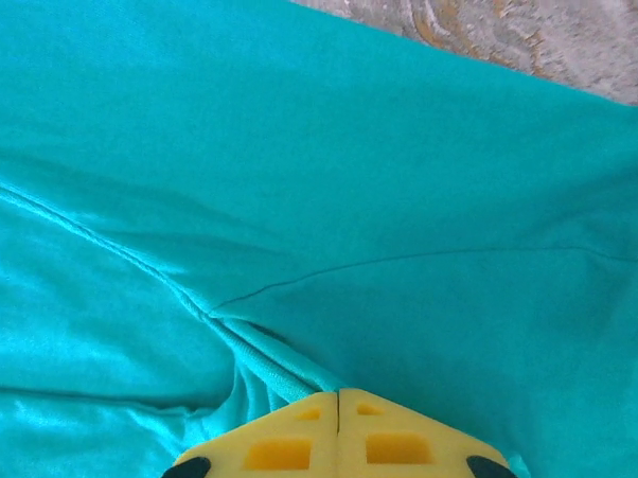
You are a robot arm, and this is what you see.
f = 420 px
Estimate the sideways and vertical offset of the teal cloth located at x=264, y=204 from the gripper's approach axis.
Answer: Left: 2.2 centimeters, up: 3.1 centimeters.
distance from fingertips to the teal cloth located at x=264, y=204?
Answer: 6.7 centimeters.
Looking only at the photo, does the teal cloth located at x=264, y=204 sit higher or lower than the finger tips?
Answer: Higher.
